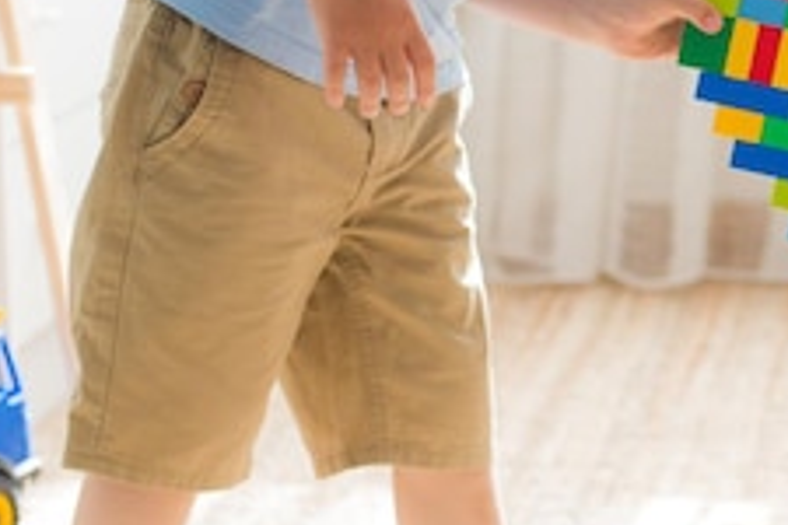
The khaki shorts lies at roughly two hundred sixty-eight centimetres from the camera.
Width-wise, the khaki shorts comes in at thirty-seven centimetres.
